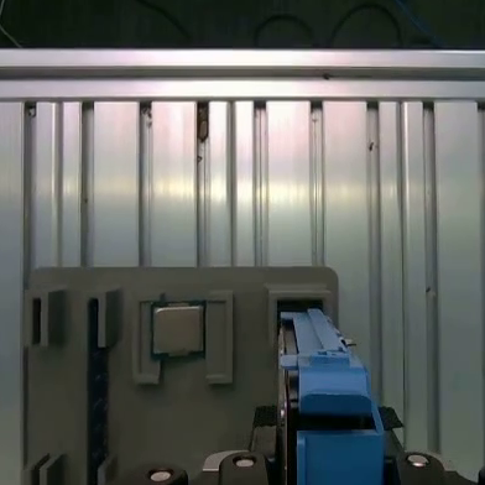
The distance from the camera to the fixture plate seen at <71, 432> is 12.8 inches.
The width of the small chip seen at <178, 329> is 1.3 inches.
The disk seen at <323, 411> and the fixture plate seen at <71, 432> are 10.6 inches apart.
